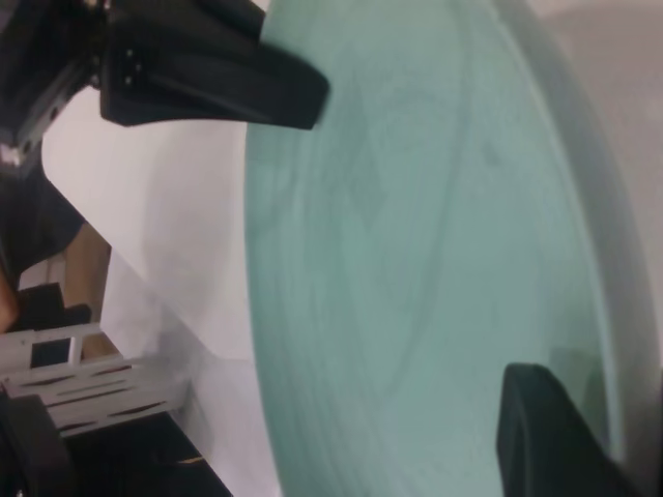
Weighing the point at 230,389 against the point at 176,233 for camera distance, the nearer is the point at 176,233.
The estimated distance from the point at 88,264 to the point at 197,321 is 1.246 m.
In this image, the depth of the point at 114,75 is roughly 0.218 m.
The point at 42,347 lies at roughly 1.030 m from the camera.
